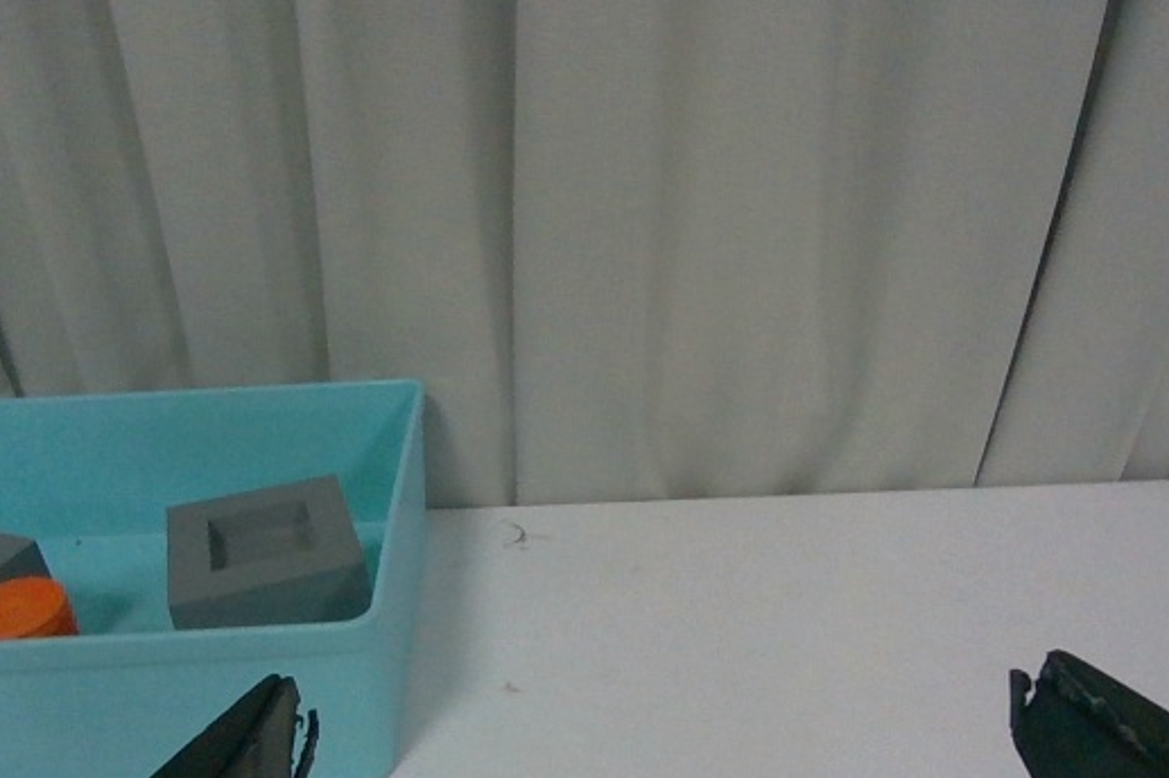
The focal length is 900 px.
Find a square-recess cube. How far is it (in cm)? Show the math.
Location: (272, 555)
Edge pixels: (168, 580), (359, 542)
Apparent size = √((359 − 168)² + (580 − 542)²) = 195 px
Real size ≈ 8.8 cm
Distance = focal length × real size ÷ apparent size = 900 × 8.8 ÷ 195 = 40.6 cm
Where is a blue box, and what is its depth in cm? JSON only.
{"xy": [71, 718], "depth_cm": 37.4}
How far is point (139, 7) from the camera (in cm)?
43.2
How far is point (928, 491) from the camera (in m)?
0.62
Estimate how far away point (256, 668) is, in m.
0.37
